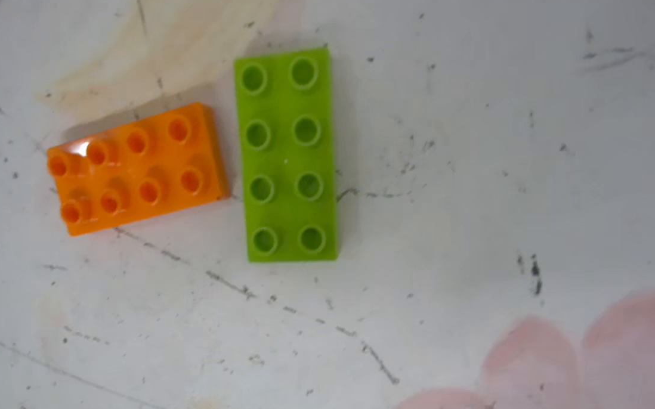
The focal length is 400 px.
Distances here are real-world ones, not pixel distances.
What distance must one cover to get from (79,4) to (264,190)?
3.80 inches

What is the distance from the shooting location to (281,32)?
142 mm

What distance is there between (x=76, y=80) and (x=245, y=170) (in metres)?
0.08

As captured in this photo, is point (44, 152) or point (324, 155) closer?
point (324, 155)

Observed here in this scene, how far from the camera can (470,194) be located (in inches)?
5.45

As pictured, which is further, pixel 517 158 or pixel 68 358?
pixel 68 358

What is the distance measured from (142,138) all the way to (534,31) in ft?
0.42

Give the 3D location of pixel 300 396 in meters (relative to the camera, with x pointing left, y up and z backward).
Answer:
(0.011, -0.070, -0.148)

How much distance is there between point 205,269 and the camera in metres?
0.15

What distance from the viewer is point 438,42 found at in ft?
0.45

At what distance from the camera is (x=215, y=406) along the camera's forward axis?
0.15 metres

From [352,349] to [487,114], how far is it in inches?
3.41

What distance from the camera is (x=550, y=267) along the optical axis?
5.39 inches

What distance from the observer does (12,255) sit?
15.8 cm

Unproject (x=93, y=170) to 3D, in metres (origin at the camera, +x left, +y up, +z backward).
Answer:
(0.085, 0.011, -0.141)

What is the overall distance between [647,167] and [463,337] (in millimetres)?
73

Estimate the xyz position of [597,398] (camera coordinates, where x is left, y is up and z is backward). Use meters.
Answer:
(-0.090, -0.062, -0.137)

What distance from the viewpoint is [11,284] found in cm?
15.9

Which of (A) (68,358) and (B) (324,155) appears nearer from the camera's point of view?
(B) (324,155)

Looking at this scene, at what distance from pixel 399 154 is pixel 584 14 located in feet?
0.21

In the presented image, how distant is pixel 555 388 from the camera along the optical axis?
138 mm
